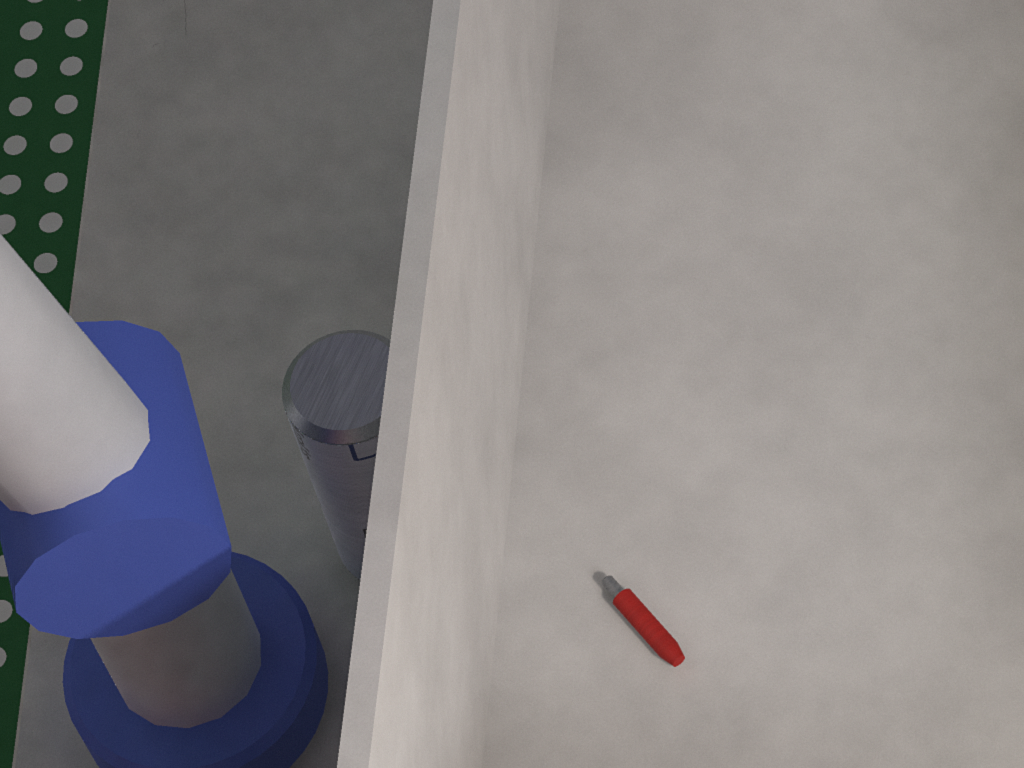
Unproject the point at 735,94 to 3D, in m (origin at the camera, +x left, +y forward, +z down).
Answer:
(-0.103, 1.506, -0.134)

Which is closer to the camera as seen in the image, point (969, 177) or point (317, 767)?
point (317, 767)

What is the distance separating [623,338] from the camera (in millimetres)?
1447

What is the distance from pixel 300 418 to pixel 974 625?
0.295 metres

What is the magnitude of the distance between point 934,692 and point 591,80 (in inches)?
13.82

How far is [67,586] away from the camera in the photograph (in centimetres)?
119.6

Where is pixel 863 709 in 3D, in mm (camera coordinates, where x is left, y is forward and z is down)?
(-144, 1340, 134)

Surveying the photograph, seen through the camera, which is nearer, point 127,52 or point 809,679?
point 809,679

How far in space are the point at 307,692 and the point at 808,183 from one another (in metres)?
0.335

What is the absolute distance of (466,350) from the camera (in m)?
1.302

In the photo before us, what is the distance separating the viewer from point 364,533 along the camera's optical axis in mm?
1354

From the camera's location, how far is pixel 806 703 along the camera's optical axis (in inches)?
52.95

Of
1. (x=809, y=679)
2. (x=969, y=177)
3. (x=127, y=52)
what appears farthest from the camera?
(x=127, y=52)

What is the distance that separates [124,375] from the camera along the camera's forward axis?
3.964 feet

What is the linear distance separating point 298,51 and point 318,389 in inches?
11.99

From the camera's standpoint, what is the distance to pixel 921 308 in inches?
56.48

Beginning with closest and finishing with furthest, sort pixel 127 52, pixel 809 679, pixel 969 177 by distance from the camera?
1. pixel 809 679
2. pixel 969 177
3. pixel 127 52

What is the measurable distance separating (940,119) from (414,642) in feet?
1.398

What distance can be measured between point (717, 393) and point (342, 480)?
0.643ft

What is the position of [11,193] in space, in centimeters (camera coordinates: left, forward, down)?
(41.4, 270.2, -15.8)

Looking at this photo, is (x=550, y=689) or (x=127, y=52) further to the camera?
(x=127, y=52)

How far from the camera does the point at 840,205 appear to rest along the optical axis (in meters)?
1.468

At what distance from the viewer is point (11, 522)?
119.4cm
